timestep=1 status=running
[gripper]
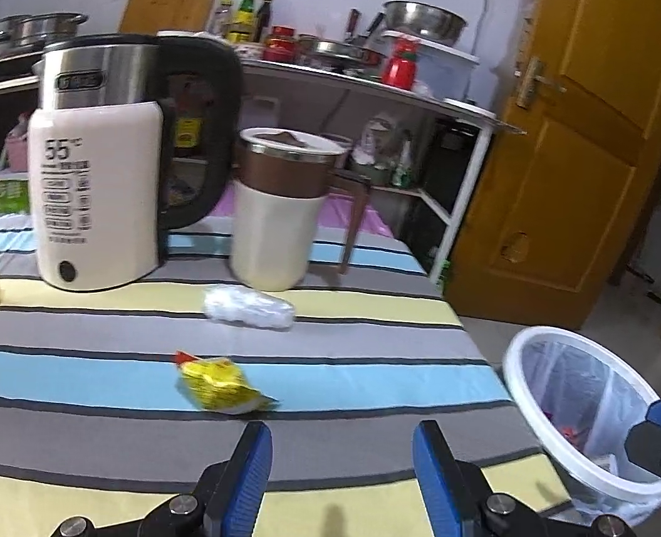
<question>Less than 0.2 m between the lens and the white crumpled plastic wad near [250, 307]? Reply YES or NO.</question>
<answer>NO</answer>
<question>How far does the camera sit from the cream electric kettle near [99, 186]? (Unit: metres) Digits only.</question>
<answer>0.266</answer>
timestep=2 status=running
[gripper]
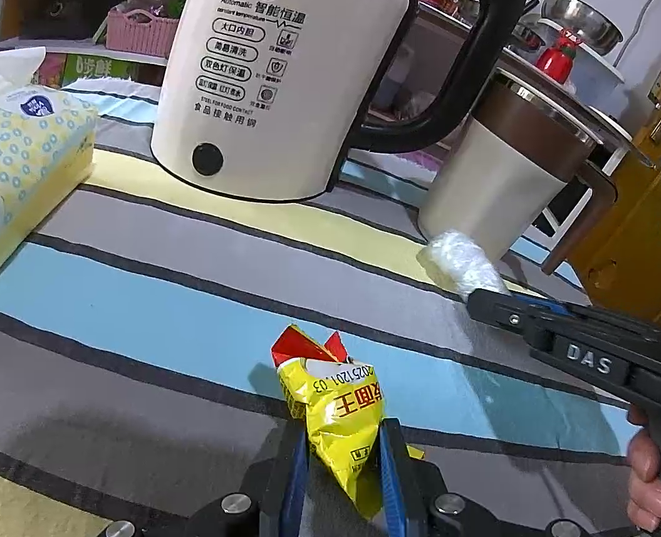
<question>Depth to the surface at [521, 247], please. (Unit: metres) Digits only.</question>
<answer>0.354</answer>
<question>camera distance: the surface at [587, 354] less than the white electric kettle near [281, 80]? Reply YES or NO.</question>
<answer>YES</answer>
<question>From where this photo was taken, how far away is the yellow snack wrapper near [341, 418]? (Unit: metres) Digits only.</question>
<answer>0.106</answer>
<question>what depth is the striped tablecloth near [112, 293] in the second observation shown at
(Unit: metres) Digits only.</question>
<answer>0.146</answer>
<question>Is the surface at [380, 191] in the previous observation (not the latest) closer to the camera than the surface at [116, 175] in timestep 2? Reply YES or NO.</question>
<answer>NO</answer>
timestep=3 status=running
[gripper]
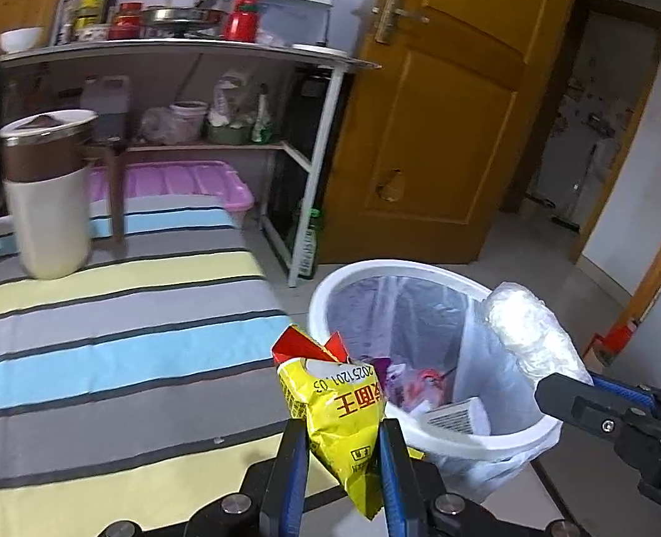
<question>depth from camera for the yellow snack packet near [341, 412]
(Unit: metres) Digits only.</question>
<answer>0.107</answer>
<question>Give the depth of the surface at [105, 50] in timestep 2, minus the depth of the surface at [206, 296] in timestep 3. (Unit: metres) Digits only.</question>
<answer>0.424</answer>
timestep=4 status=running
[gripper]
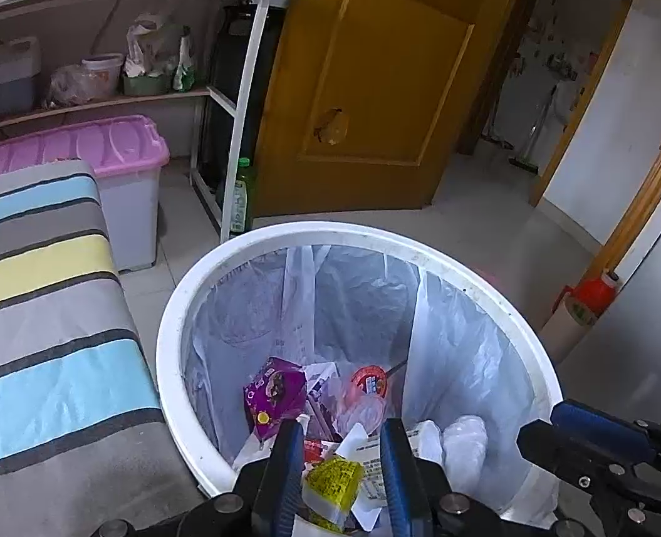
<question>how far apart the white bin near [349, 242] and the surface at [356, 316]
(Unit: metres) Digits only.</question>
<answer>0.073</answer>
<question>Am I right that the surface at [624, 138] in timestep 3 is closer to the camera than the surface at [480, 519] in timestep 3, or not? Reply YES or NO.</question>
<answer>NO</answer>
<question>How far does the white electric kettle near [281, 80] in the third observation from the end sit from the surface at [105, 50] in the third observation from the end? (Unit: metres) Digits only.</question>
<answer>0.888</answer>
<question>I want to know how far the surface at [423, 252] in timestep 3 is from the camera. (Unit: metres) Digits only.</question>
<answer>1.574</answer>
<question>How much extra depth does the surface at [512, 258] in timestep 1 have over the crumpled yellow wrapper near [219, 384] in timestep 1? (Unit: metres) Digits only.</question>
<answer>1.109</answer>
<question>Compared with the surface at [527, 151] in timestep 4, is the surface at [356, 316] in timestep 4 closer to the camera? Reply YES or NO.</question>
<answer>YES</answer>
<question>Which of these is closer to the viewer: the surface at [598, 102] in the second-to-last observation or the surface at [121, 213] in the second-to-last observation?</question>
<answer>surface at [121, 213] in the second-to-last observation</answer>
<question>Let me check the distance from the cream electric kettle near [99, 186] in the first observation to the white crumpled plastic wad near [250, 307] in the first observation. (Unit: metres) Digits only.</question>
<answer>0.161</answer>
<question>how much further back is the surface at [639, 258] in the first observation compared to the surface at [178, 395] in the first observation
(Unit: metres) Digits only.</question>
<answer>2.208</answer>
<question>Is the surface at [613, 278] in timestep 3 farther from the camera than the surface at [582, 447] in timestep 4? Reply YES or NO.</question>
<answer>YES</answer>
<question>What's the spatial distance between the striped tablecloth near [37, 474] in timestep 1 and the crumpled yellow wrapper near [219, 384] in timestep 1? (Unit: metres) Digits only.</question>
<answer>0.126</answer>
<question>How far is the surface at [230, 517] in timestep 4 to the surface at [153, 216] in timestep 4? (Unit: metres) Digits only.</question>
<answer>0.899</answer>
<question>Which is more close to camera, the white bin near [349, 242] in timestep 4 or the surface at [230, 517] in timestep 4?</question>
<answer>surface at [230, 517] in timestep 4</answer>
